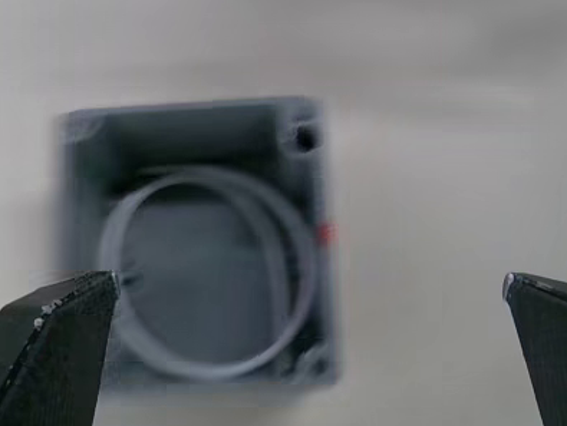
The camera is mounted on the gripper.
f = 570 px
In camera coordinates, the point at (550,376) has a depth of 3 inches.
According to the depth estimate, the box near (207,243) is 7 inches from the camera.
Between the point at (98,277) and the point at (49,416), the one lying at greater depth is the point at (98,277).
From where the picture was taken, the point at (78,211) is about 6 inches away.
